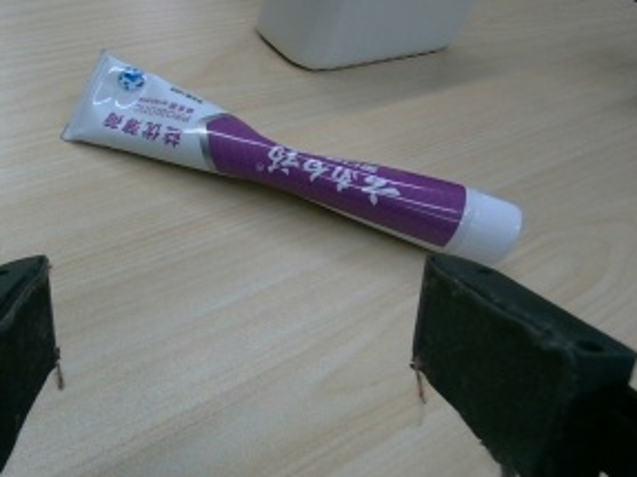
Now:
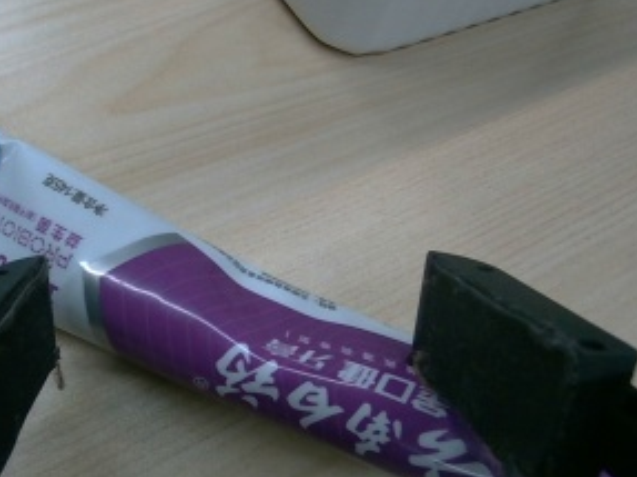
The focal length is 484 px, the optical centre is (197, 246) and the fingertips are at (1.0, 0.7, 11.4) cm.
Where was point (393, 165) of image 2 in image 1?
[341, 118]
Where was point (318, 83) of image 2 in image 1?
[295, 81]
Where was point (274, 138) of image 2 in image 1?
[274, 103]
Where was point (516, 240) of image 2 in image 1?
[410, 152]
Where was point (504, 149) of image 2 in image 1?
[402, 114]
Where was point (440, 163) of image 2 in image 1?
[366, 118]
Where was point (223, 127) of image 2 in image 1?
[244, 97]
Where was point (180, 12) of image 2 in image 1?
[211, 46]
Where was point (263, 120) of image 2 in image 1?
[266, 95]
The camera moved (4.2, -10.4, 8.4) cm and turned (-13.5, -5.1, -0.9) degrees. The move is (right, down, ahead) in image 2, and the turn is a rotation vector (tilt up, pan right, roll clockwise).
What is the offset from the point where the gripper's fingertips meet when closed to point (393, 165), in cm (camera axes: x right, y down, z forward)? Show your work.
Same point in image 1: (341, 118)
Lens distortion: small
With the camera's turn undone = (341, 118) rotated by (13.5, 5.1, 0.9) degrees = (410, -19)
Disparity in y = -19 − 165 = -184 px
Pixels from centre = -19 − 246 = -265 px
Depth = (focal length × move down − pixels from centre × move ahead) / disparity = (484 × (-10.4) − (-265) × 8.4) / (-184) = (-5033.6 − (-2226)) / (-184) = -2807.6 / (-184) = 15.3 cm
Right of the camera = (x − centre x) × depth / focal length = (393 − 197) × 15.3 / 484 = 6.2 cm
Down from the camera = (y − centre y) × depth / focal length = (165 − 246) × 15.3 / 484 = -2.6 cm
Offset = (right, down, depth) − fingertips = (6.2, -2.6, 15.3) − (1.0, 0.7, 11.4) = (5.2, -3.3, 3.9) cm
Between the fingers? no
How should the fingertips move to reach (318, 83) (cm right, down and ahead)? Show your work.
Same point in image 1: (295, 81)
Lens distortion: small
With the camera's turn undone = (295, 81) rotated by (13.5, 5.1, 0.9) degrees = (360, -64)
Disparity in y = -64 − 83 = -147 px
Pixels from centre = -64 − 246 = -310 px
Depth = (focal length × move down − pixels from centre × move ahead) / disparity = (484 × (-10.4) − (-310) × 8.4) / (-147) = (-5033.6 − (-2604)) / (-147) = -2429.6 / (-147) = 16.5 cm
Right of the camera = (x − centre x) × depth / focal length = (318 − 197) × 16.5 / 484 = 4.1 cm
Down from the camera = (y − centre y) × depth / focal length = (83 − 246) × 16.5 / 484 = -5.6 cm
Offset = (right, down, depth) − fingertips = (4.1, -5.6, 16.5) − (1.0, 0.7, 11.4) = (3.1, -6.3, 5.1) cm
Between the fingers? no
